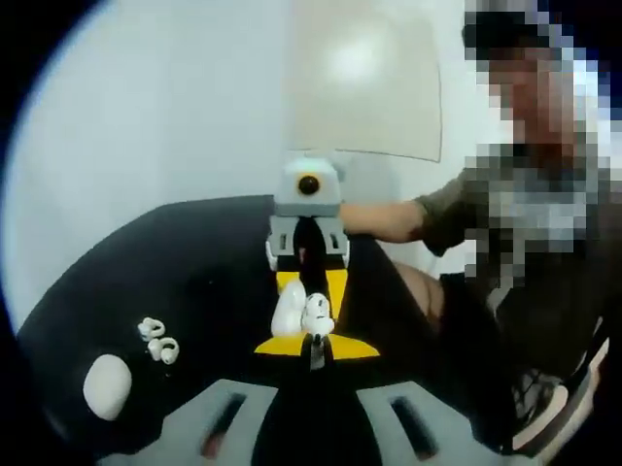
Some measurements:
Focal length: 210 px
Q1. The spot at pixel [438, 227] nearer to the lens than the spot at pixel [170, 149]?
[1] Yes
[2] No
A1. 1

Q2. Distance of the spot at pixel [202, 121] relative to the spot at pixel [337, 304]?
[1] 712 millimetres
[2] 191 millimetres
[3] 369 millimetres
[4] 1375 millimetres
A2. 1

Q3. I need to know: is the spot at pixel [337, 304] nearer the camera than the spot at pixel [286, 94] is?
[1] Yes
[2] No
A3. 1

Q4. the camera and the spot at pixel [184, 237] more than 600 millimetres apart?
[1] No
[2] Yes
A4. 1

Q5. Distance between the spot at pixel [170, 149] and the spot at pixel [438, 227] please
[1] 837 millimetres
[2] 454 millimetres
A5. 1

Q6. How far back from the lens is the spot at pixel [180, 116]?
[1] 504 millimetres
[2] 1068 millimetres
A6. 1

